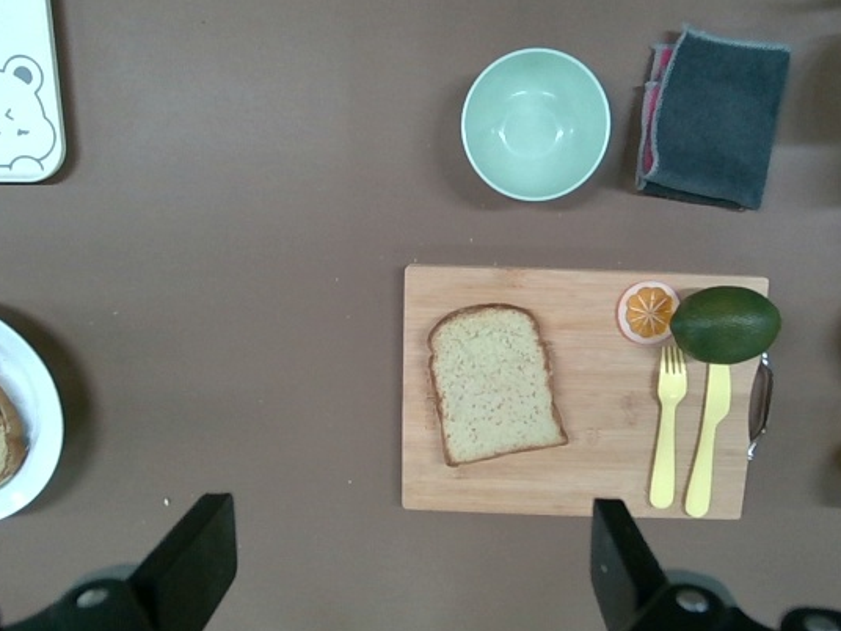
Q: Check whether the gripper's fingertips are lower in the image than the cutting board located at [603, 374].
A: yes
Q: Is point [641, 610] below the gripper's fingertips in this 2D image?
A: yes
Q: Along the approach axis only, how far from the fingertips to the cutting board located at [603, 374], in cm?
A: 39.2 cm
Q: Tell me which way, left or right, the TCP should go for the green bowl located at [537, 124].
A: right
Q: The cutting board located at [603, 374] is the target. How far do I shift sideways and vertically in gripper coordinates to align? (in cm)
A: right: 14.8 cm and down: 6.3 cm
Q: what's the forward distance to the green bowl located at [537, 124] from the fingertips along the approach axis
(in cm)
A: 38.3 cm
